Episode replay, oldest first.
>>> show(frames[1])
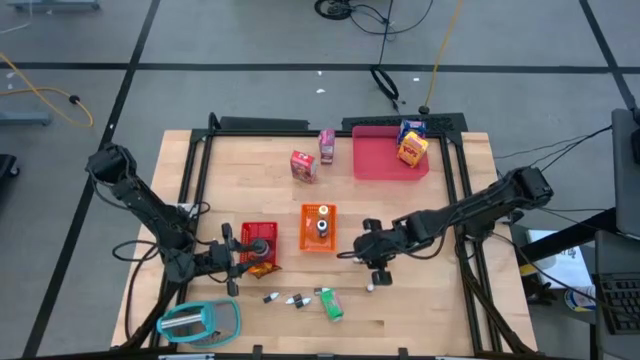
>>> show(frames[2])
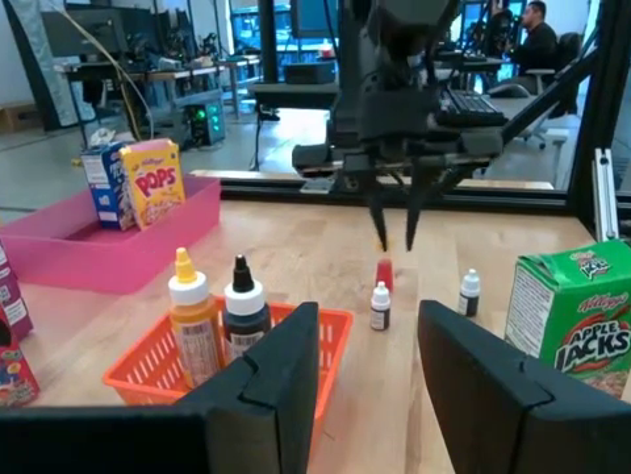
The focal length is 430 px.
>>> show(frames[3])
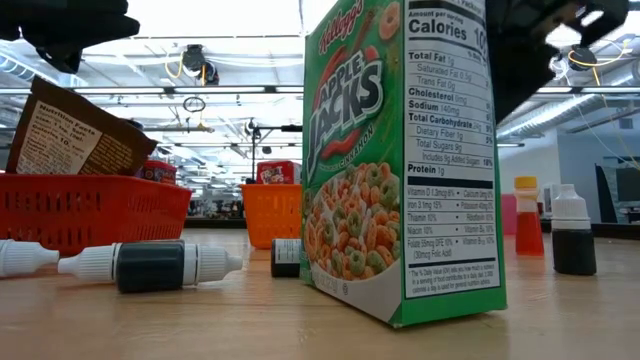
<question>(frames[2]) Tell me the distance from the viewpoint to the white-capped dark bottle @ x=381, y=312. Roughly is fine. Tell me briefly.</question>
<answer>Depth: 0.40 m.</answer>
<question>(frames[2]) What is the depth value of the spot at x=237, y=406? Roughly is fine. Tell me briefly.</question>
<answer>Depth: 0.06 m.</answer>
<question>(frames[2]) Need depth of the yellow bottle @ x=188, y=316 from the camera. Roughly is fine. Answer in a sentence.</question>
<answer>The camera is 0.31 m from the yellow bottle @ x=188, y=316.</answer>
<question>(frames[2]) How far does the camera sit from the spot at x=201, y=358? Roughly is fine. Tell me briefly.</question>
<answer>0.33 m, roughly.</answer>
